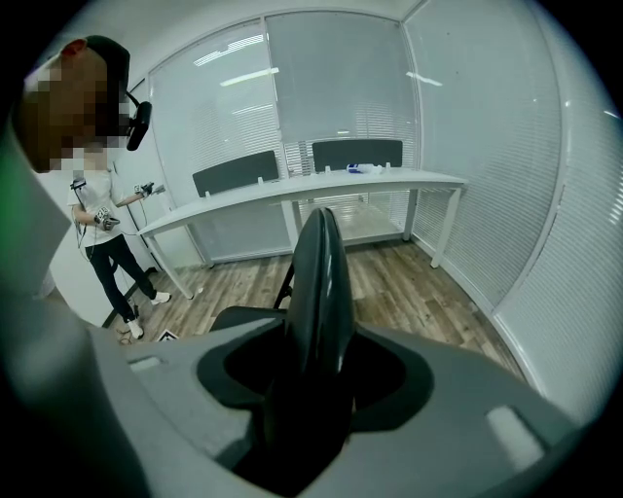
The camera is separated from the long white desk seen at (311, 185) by 0.67m.
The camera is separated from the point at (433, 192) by 1.06m.
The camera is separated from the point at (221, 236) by 1.44m.
